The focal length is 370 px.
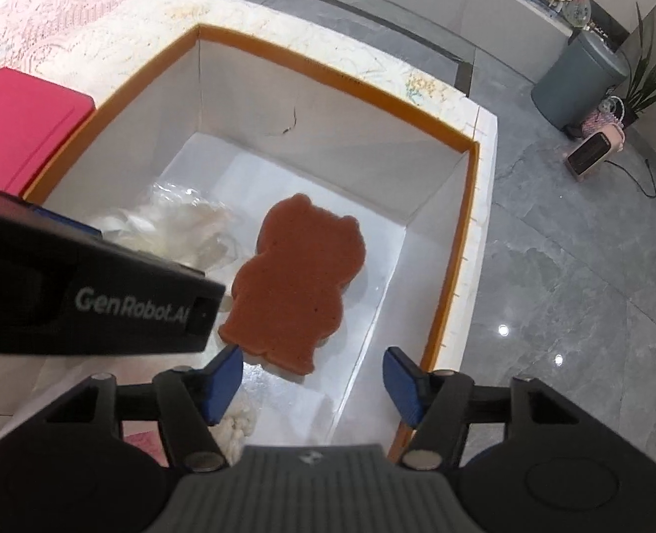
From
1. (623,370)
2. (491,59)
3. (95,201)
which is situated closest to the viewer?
(95,201)

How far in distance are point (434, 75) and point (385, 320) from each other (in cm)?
111.9

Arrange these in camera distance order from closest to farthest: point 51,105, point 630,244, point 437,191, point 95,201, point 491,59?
point 51,105 < point 95,201 < point 437,191 < point 630,244 < point 491,59

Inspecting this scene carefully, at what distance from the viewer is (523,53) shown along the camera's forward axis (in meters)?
1.197

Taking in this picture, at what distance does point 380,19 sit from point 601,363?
137.6 centimetres

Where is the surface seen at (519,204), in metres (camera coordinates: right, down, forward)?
(0.546, -0.175, 0.952)

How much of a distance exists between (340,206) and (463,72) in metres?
1.177

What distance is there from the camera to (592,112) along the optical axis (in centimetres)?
112.1

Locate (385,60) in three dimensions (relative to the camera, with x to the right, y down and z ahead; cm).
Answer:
(7.2, -25.1, 40.4)

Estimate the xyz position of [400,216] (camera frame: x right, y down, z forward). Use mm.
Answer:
(59, -41, 299)

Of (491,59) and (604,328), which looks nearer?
(604,328)

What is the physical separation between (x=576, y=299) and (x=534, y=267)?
182 millimetres

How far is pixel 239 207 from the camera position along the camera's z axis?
27.9 centimetres

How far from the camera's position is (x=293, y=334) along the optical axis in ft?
0.723

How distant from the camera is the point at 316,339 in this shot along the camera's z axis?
0.223 meters

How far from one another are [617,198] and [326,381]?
1.537 m

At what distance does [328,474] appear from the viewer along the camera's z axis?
0.054 m

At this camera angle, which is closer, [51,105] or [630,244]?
[51,105]

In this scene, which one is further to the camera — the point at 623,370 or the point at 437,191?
the point at 623,370

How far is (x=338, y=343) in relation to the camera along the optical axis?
0.840 feet

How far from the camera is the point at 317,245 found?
0.809 feet

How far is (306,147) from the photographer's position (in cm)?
27.5

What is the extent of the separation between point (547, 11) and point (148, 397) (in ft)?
5.634
